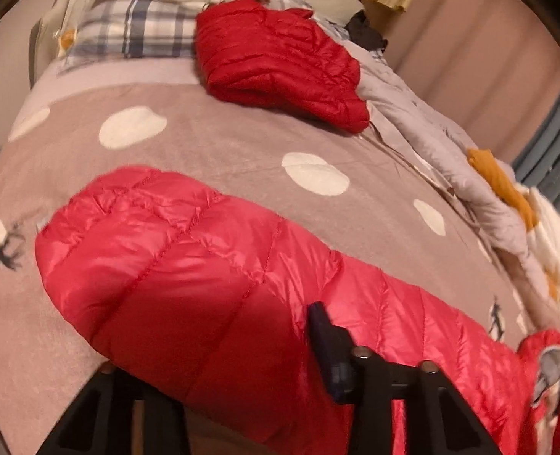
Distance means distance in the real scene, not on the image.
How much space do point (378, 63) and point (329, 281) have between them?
34.11 inches

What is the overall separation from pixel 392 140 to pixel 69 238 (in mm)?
497

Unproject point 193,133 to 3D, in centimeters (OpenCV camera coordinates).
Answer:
(-7.9, -8.9, 19.7)

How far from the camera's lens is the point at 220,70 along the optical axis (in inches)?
9.54

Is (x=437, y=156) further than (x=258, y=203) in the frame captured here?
Yes

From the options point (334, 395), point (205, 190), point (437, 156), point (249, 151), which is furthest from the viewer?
point (437, 156)

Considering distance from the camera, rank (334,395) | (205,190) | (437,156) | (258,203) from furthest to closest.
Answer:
1. (437,156)
2. (258,203)
3. (205,190)
4. (334,395)

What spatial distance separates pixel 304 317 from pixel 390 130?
1.588 feet

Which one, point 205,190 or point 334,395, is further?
point 205,190

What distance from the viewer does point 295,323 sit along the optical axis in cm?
10.4

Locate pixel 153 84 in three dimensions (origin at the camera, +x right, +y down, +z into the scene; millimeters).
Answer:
(-170, -204, 248)

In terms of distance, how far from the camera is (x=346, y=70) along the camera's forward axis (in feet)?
1.104

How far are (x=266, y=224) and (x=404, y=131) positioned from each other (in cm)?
50.8

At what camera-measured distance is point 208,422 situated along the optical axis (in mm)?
76

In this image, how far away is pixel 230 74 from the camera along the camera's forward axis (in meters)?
0.240

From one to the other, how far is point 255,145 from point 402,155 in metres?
0.300

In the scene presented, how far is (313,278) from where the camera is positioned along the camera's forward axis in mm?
126

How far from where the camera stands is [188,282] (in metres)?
0.092

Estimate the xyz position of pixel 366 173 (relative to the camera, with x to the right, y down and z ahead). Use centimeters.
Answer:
(10.4, -6.6, 26.7)

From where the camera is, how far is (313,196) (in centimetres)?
19.8

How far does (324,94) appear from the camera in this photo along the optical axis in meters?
0.276

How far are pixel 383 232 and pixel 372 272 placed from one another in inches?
2.88

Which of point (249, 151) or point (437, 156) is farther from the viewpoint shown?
point (437, 156)
